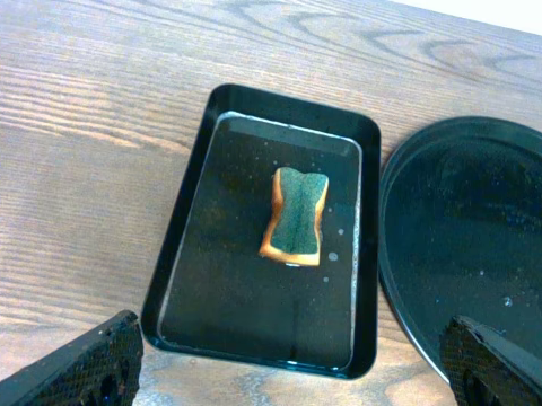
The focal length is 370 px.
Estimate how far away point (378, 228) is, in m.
0.349
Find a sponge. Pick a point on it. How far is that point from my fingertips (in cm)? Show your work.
Where the fingertips would meet: at (289, 333), depth: about 9.5 cm
Sponge: at (291, 240), depth: about 33.4 cm
Ahead = object depth - fingertip depth = 33.4 - 9.5 = 23.9 cm
Right of the fingertips: about 0.0 cm
Down from the fingertips: about 0.0 cm
Straight-line distance = sqrt(ahead^2 + right^2 + down^2) = sqrt(23.9^2 + 0.0^2 + 0.0^2) = 23.9 cm
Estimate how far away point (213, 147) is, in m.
0.393
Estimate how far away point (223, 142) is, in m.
0.397
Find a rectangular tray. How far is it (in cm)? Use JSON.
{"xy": [241, 308], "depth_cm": 32.4}
